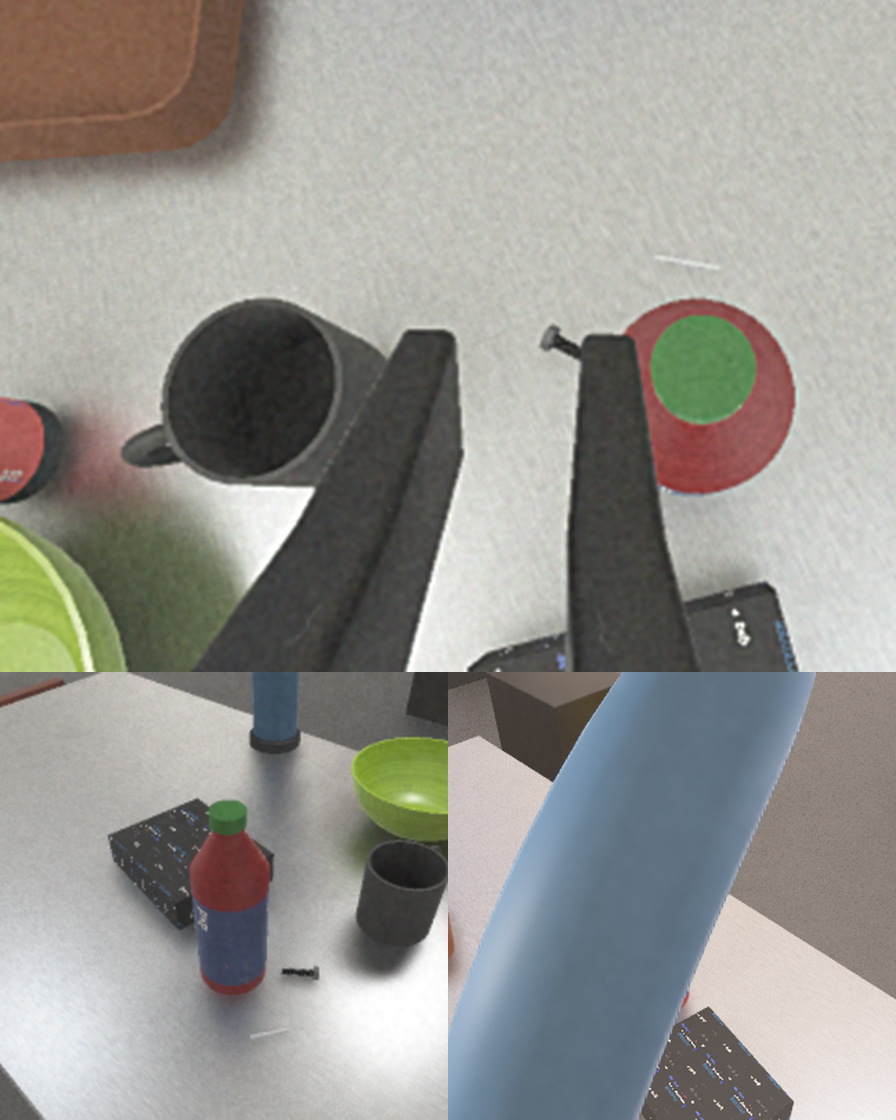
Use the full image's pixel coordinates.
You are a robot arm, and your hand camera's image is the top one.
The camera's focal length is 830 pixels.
Please determine how far apart point column 889, row 278 and the mug at column 258, row 396 are. Answer in cm.
=> 33.7 cm
Length of the straight line joining point column 497, row 637 and the bolt at column 560, row 344, in cm?
=> 14.3 cm
depth from camera for the tray at column 31, row 23
Answer in cm.
=> 56.2 cm
Is the bolt at column 560, row 344 less than 90 cm away from where the picture was taken?
=> Yes
